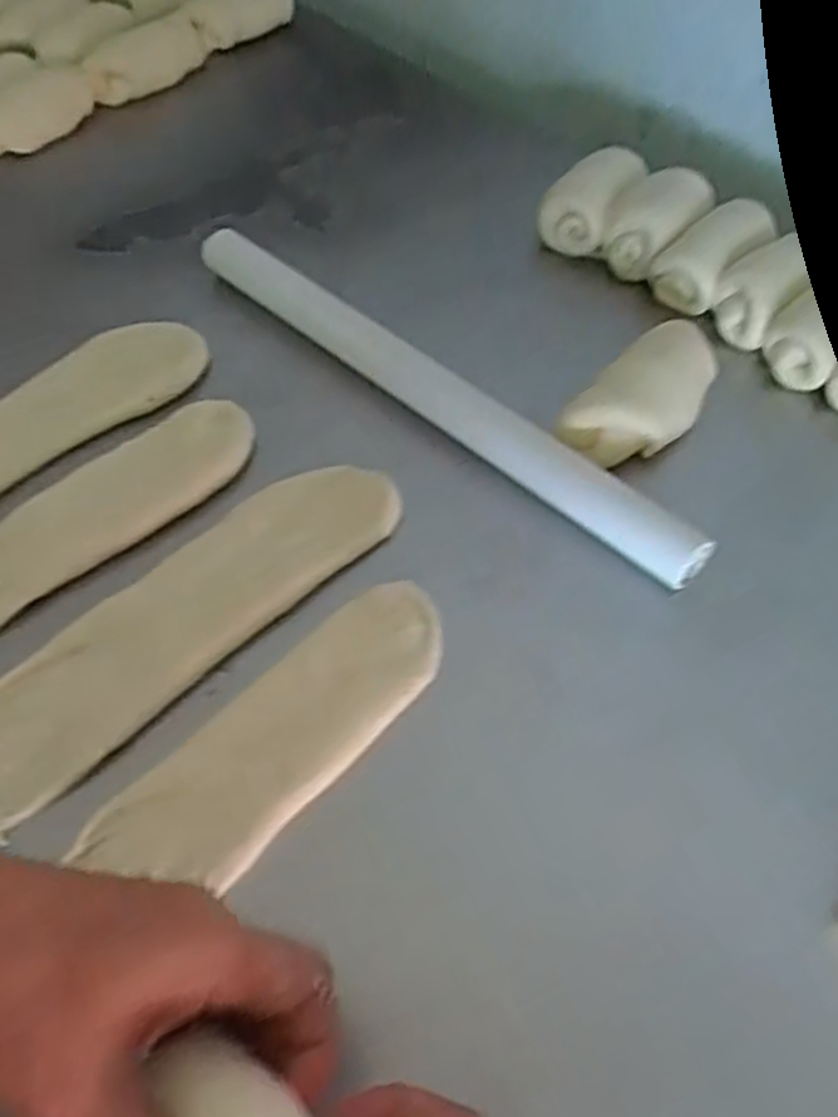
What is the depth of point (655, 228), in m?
0.607
